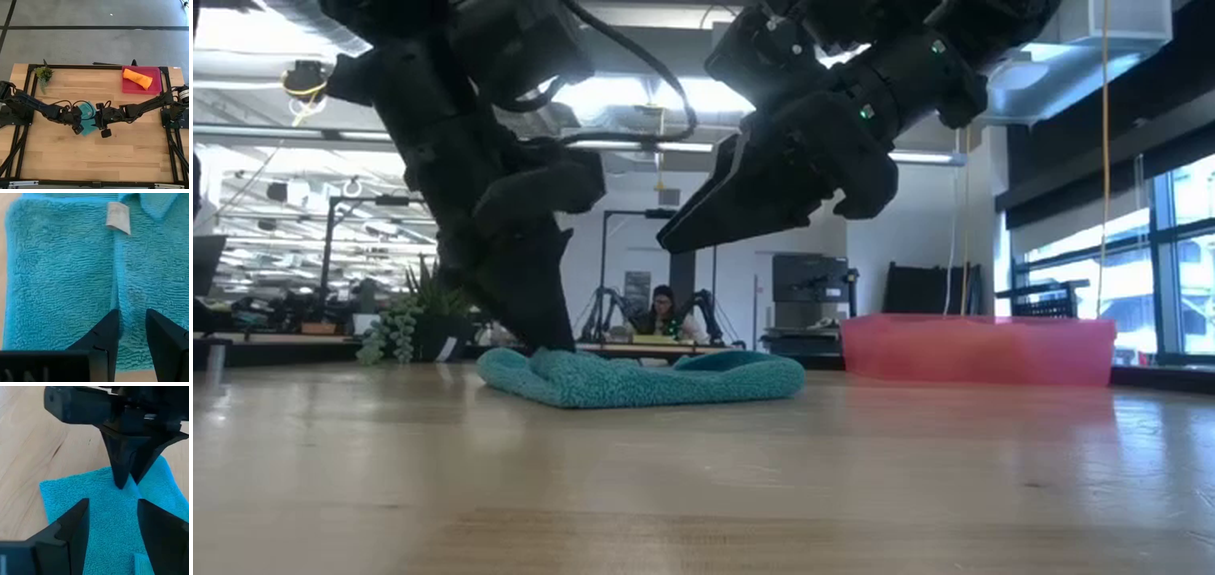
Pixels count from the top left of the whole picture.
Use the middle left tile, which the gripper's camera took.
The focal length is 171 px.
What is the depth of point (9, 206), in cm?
12.1
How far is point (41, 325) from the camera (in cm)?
11.3
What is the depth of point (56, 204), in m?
0.125
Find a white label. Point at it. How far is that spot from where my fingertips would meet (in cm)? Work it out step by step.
Where the fingertips would meet: at (131, 319), depth ≈ 11.0 cm
White label: at (118, 217), depth ≈ 12.7 cm
Ahead = object depth − fingertip depth = 12.7 − 11.0 = 1.7 cm
Right of the fingertips ≈ -0.8 cm
Down from the fingertips ≈ -7.3 cm
Straight-line distance = √(ahead² + right² + down²) = √(1.7² + (-0.8)² + (-7.3)²) = 7.5 cm
